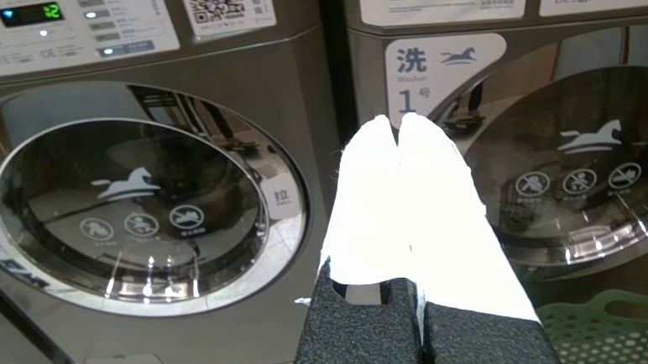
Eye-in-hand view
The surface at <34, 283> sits 98 centimetres from the camera.
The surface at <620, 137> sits 79 centimetres from the camera.
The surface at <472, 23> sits 63 centimetres from the camera.
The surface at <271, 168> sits 83 centimetres from the camera.
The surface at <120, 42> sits 65 centimetres from the camera.
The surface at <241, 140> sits 79 centimetres from the camera.
